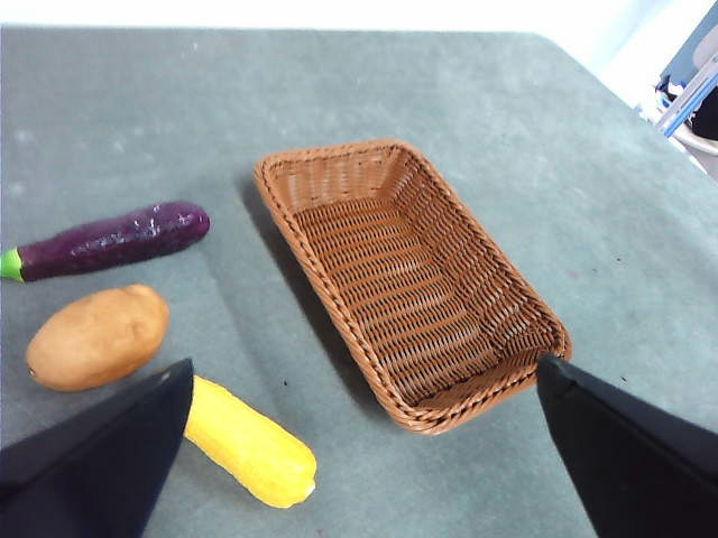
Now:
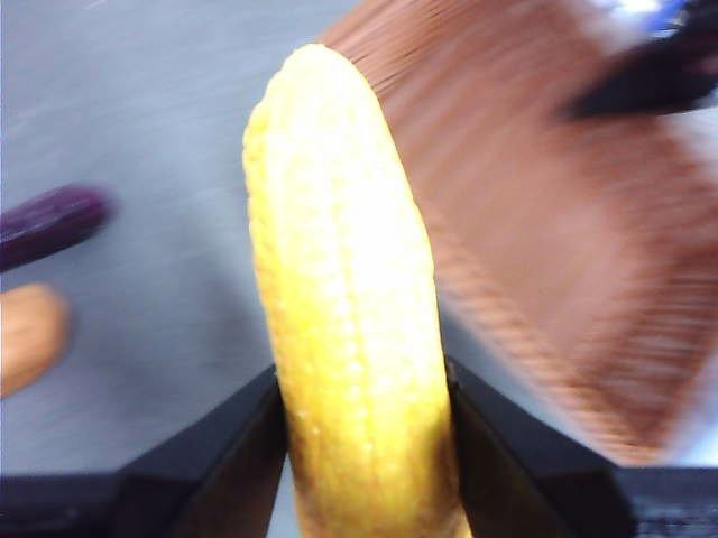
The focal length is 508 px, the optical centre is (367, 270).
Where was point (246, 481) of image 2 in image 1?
on the gripper
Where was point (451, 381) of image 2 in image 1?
on the gripper
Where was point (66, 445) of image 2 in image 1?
hidden
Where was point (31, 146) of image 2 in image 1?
[135, 163]
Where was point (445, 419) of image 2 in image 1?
moved
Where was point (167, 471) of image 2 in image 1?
on the gripper
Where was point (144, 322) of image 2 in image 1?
[226, 335]
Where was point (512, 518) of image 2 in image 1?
on the gripper
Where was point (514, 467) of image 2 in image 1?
on the gripper
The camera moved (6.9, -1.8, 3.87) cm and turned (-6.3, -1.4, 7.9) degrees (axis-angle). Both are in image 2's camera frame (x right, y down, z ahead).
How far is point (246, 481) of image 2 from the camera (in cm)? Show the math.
In image 1: it moves with the camera, so can't triangulate
Depth by eye ~ 9.5 cm
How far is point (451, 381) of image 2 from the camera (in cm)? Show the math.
In image 1: it moves with the camera, so can't triangulate
Depth by eye ~ 11.5 cm
